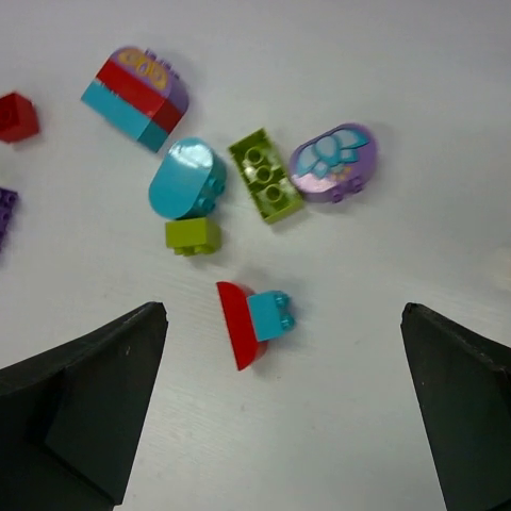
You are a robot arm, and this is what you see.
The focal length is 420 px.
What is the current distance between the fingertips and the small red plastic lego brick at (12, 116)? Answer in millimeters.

331 mm

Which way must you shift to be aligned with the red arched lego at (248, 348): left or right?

left

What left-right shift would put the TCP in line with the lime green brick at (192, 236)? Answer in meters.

left 0.065 m

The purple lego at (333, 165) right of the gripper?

yes

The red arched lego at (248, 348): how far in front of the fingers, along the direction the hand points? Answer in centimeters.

5.7 cm

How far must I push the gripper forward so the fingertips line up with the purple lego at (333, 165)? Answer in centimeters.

15.1 cm

